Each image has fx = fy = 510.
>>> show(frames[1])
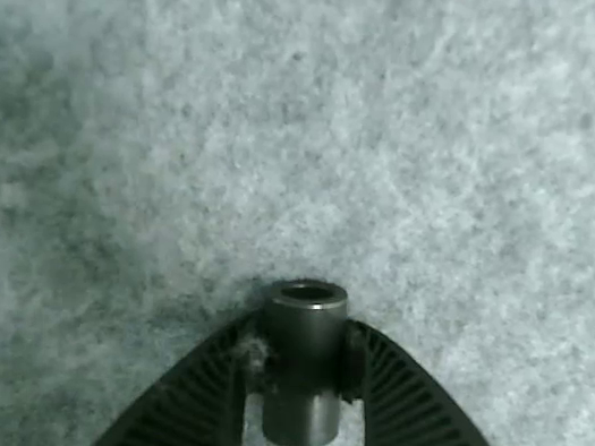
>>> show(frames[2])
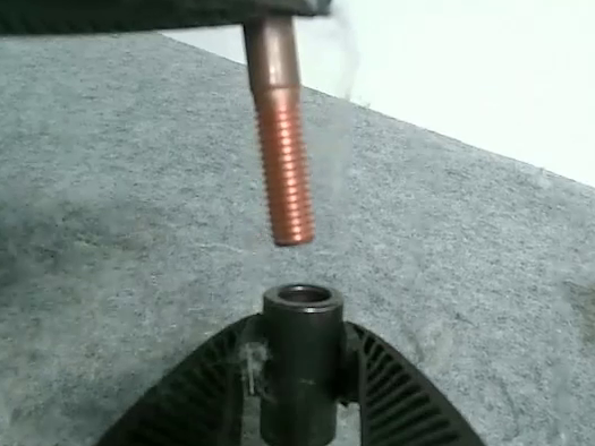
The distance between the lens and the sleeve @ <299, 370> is 10.6 cm.
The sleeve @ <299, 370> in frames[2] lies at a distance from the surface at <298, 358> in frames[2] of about 0.3 cm.
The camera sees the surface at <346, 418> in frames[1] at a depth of 11.7 cm.
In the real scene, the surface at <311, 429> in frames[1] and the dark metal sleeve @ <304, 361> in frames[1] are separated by 1.7 cm, point to point.
